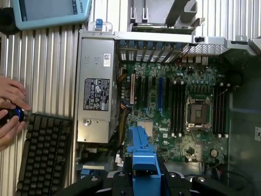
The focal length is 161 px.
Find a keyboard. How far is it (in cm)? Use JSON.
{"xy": [43, 159], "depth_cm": 45.2}
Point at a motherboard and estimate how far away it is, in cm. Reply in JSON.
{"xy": [175, 106], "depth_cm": 47.1}
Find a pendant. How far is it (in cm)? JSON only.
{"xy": [49, 12], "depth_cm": 46.5}
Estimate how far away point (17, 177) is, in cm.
48.7
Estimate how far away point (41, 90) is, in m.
0.488
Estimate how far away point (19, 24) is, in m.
0.464
